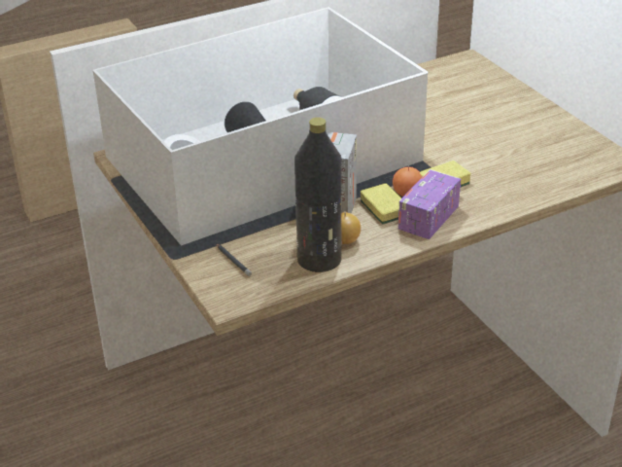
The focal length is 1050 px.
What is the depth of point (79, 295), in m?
3.320
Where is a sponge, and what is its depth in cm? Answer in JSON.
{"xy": [381, 202], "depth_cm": 217.7}
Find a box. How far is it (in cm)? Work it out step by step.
Pixel: (429, 204)
Edge pixels: (405, 230), (452, 177)
Size in the image = √((452 − 405)² + (230 − 177)²) = 71 px
Real size ≈ 15.2 cm
Depth = focal length × real size / size in the image = 1050 × 15.2 / 71 = 224.8 cm
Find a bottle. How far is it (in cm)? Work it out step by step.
Pixel: (318, 200)
Edge pixels: (295, 195), (341, 195)
Size in the image = 341 − 295 = 46 px
Real size ≈ 8.5 cm
Depth = focal length × real size / size in the image = 1050 × 8.5 / 46 = 194.0 cm
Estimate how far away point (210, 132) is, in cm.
246.6
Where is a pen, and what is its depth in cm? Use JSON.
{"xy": [234, 260], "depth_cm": 205.5}
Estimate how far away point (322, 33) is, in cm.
253.2
